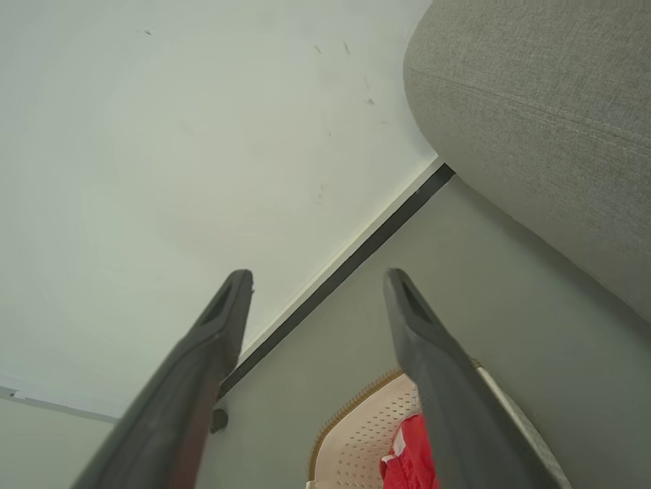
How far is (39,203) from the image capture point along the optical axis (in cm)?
59.2

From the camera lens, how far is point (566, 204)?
0.25 meters

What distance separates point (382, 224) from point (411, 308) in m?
0.66

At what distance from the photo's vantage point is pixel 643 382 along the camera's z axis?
33.5cm

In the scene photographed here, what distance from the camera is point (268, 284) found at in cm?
78.8

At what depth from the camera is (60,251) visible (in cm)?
64.8

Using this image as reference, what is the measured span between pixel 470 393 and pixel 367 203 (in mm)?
662

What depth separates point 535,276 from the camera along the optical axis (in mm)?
482

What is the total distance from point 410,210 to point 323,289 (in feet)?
0.94

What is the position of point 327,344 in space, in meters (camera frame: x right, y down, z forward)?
(0.005, 0.237, 0.763)

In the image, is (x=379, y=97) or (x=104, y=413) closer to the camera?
(x=379, y=97)

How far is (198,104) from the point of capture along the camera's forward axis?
555 mm

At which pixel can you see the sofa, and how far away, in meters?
[606, 135], 0.193 meters

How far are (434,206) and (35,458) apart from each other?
1.09 metres

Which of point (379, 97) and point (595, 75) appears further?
point (379, 97)

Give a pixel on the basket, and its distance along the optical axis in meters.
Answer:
(363, 432), 0.474 meters

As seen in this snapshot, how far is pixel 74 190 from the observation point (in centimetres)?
59.2

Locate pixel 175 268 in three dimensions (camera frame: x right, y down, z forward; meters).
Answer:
(-0.325, 0.052, 0.716)

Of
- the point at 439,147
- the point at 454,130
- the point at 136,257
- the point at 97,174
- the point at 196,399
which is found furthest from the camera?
the point at 136,257

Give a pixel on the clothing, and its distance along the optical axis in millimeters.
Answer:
[406,462], 403 millimeters
